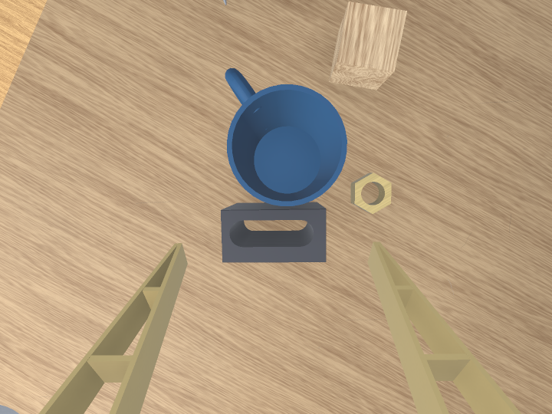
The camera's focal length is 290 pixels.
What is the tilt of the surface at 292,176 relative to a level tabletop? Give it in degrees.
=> 0°
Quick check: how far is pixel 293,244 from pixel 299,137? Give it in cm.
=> 10.5 centimetres
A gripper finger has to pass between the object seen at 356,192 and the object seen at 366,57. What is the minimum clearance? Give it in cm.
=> 7.6 centimetres
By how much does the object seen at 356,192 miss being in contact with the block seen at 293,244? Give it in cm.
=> 3.2 centimetres
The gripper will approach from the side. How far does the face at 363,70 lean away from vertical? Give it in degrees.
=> 1°
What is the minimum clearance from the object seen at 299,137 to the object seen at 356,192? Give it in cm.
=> 3.0 centimetres
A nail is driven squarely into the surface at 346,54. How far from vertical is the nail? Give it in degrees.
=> 0°
